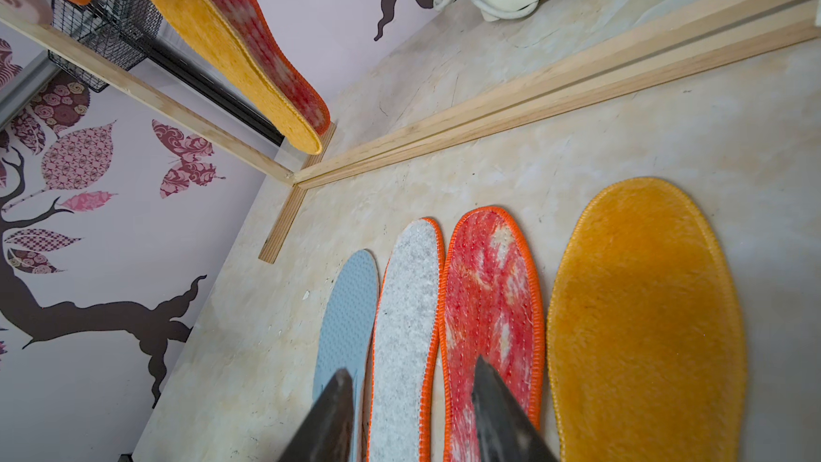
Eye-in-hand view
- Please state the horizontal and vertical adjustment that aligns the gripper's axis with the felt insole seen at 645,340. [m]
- right by 0.108 m, down by 0.032 m
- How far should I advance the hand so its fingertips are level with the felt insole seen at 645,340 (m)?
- 0.044 m
